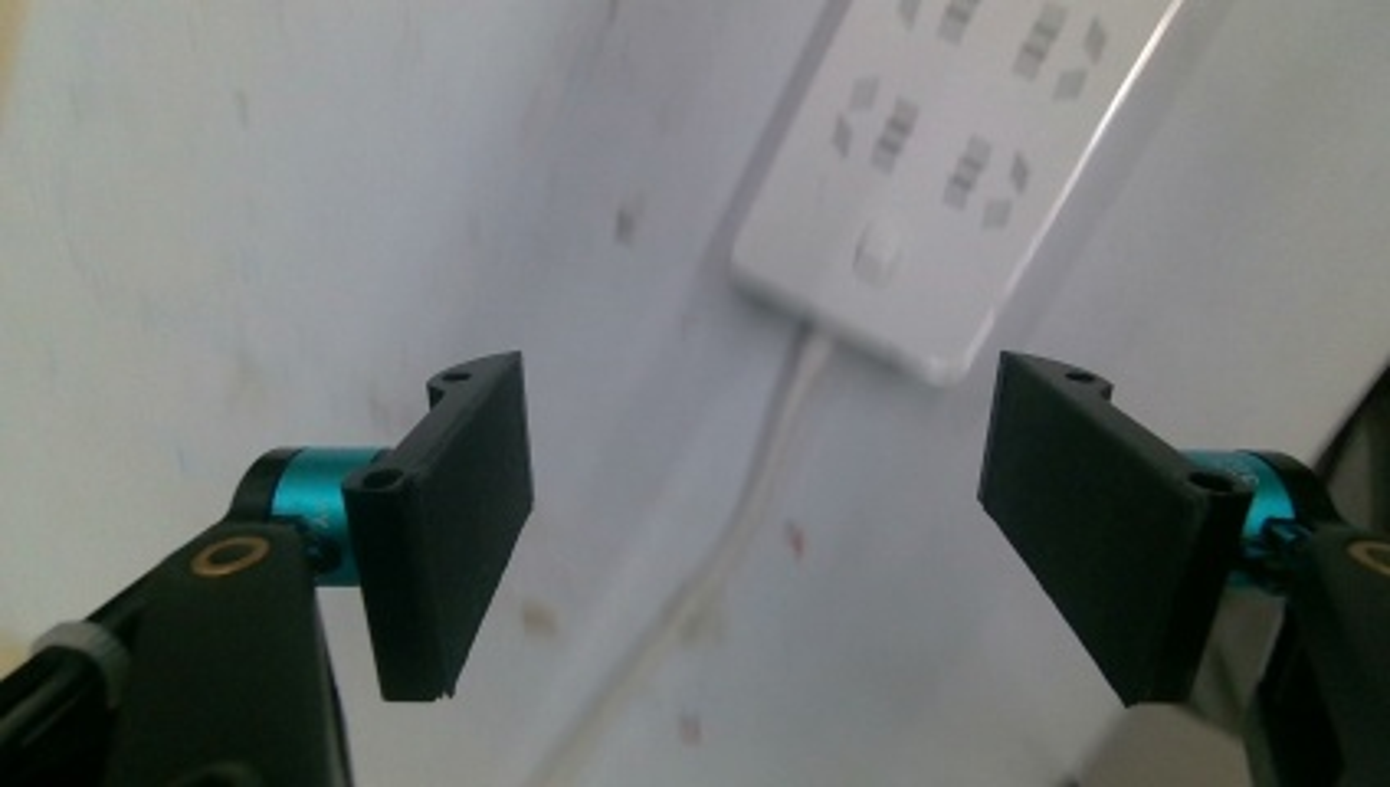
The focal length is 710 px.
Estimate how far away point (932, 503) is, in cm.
26.9
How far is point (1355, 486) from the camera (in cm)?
25.0
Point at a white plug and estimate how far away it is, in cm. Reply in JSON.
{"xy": [968, 90], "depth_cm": 21.5}
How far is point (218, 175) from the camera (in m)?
0.275
